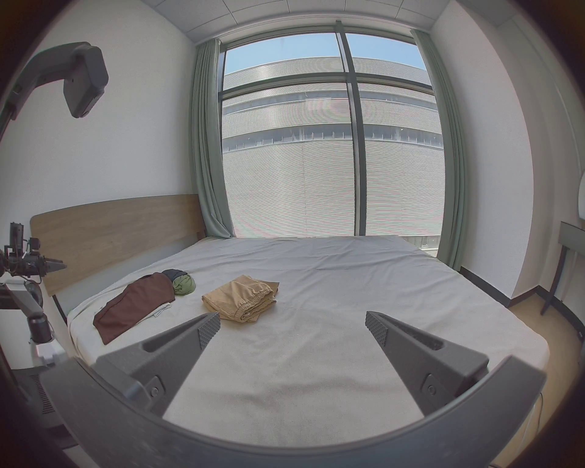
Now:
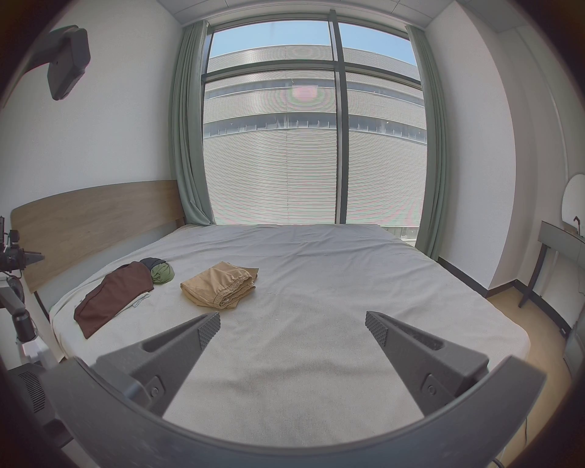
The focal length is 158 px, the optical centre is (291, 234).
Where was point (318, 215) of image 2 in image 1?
[337, 227]
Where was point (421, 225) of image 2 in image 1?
[442, 233]
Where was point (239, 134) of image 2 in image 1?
[256, 149]
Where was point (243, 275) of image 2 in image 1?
[264, 289]
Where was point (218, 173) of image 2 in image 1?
[237, 187]
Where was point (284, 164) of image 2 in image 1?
[302, 177]
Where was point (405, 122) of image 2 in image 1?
[420, 128]
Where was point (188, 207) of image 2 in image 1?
[209, 221]
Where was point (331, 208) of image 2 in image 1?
[351, 219]
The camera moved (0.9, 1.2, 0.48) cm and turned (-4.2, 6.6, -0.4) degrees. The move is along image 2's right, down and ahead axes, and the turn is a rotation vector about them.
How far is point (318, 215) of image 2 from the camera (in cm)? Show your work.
Same point in image 1: (337, 227)
Lens distortion: small
Corrected for the turn = (337, 227) rotated by (4.2, -6.6, 0.4) degrees = (318, 216)
Disparity in y = 216 - 215 = 1 px, too small to triangulate
Depth ≈ 159.9 cm
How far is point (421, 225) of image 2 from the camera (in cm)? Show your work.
Same point in image 1: (442, 233)
Lens distortion: too large to triangulate
Depth ≈ 137.2 cm
